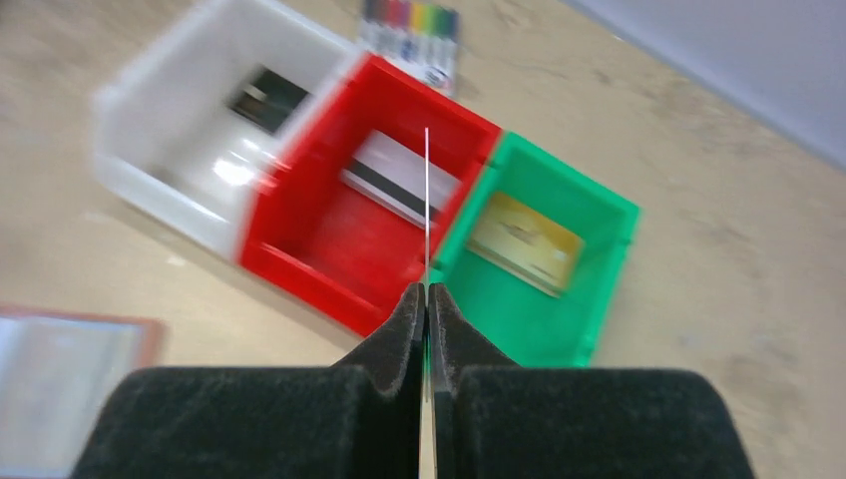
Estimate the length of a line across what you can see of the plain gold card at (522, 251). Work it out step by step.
Actual span ≈ 6.0 cm
Edges: (510, 274), (543, 216)
Span in pixels = √((543 - 510)² + (274 - 216)²) = 67 px
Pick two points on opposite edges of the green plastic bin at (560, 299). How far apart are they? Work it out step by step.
Actual span ≈ 11.9 cm
Edges: (458, 216), (611, 299)
Span in pixels = √((611 - 458)² + (299 - 216)²) = 174 px
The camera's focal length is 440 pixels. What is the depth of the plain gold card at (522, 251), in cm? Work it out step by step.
Distance = focal length × actual span / span in pixels = 440 × 6.0 / 67 = 39.4 cm
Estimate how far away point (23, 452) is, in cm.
26.1
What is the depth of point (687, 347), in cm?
38.6
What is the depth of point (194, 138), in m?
0.359
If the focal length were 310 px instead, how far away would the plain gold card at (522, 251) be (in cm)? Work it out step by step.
Distance = focal length × actual span / span in pixels = 310 × 6.0 / 67 = 27.8 cm
